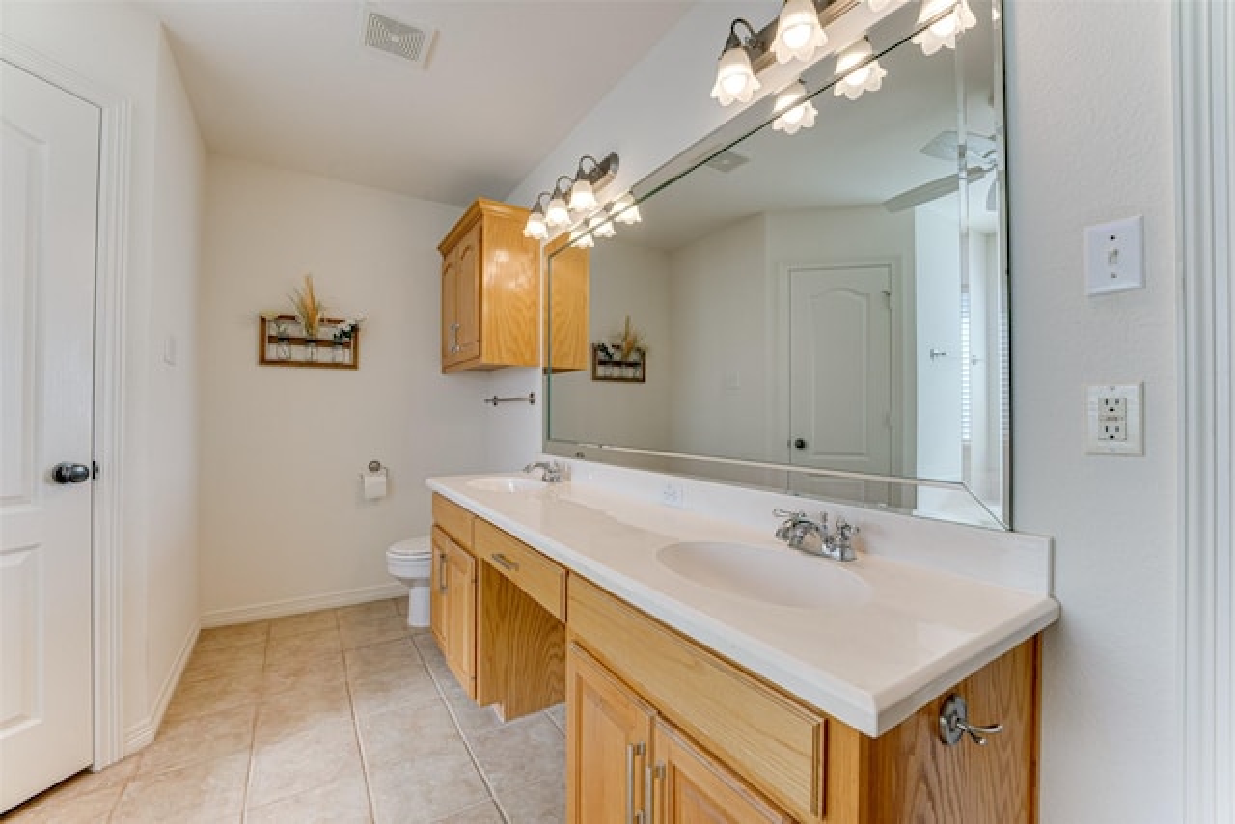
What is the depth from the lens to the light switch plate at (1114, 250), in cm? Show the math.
Opposite edges: (1115, 220), (1115, 292)
Actual size parallel to the image plane: about 10.9 cm
Size in the image = 292 - 220 = 72 px
Focal length: about 490 px
Depth = focal length * actual size / size in the image = 490 * 10.9 / 72 = 74.2 cm
